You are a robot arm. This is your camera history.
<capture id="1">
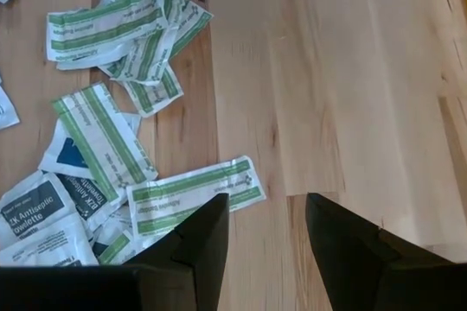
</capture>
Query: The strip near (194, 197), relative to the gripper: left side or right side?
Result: left
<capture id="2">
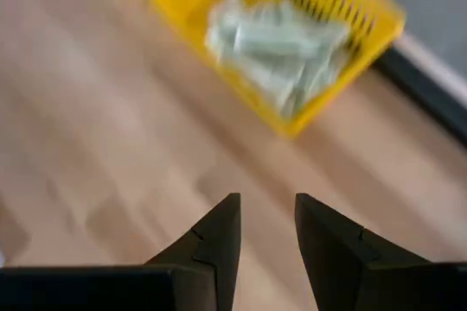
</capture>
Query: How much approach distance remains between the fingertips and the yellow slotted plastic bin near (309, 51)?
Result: approximately 5.1 in
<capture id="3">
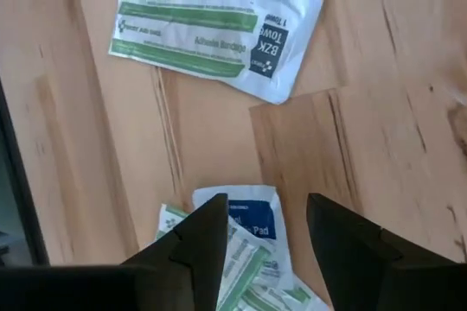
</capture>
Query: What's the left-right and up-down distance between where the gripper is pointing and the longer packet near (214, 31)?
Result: left: 1.0 in, then up: 2.5 in
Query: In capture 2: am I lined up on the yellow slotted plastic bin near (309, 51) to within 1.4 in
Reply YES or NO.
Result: NO
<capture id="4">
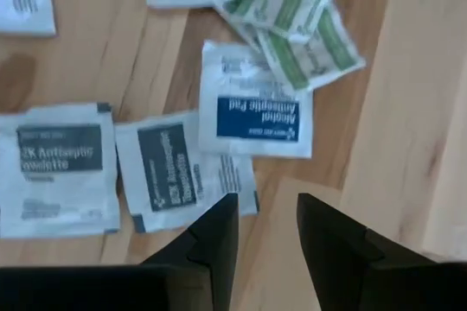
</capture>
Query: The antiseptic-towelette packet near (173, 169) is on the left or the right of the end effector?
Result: left
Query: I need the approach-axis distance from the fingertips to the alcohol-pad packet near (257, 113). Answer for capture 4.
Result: approximately 1.0 in
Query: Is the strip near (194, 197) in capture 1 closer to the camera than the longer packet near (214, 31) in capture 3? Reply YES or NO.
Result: NO
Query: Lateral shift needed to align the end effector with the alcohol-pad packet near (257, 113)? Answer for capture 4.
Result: left: 0.2 in
